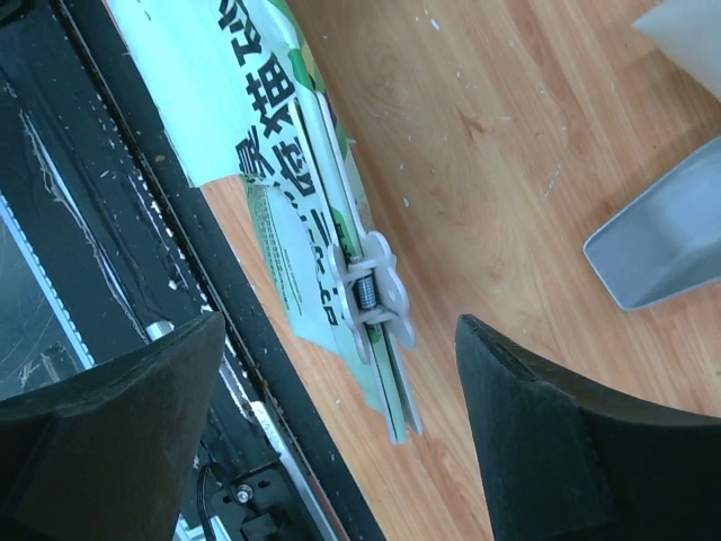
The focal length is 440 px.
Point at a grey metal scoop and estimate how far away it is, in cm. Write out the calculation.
Position in the image: (657, 250)
Edges: (646, 190), (714, 278)
Span in pixels = √((714 - 646)² + (278 - 190)²) = 111 px
True span ≈ 6.9 cm
Distance = focal length × true span / span in pixels = 440 × 6.9 / 111 = 27.4 cm
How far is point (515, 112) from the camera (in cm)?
30.6
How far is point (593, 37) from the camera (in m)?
0.29
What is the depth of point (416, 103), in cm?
31.4
